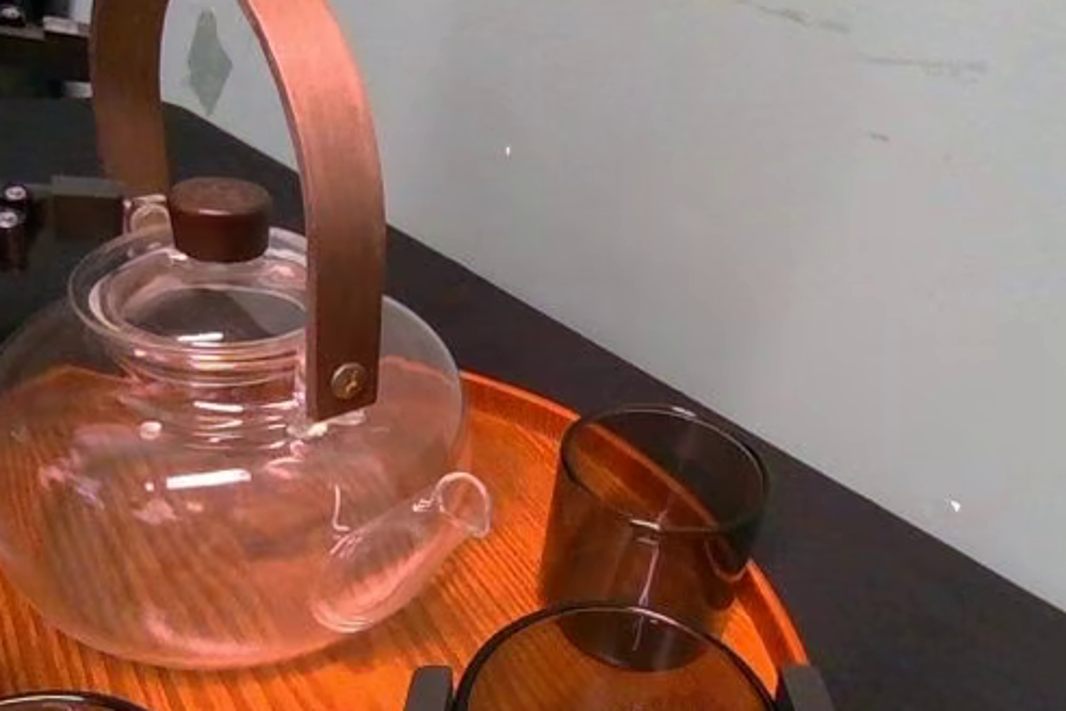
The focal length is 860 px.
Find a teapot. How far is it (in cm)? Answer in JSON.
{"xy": [222, 441], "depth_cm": 21.4}
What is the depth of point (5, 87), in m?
0.797
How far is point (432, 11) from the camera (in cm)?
49.4
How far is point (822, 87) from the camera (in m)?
0.349
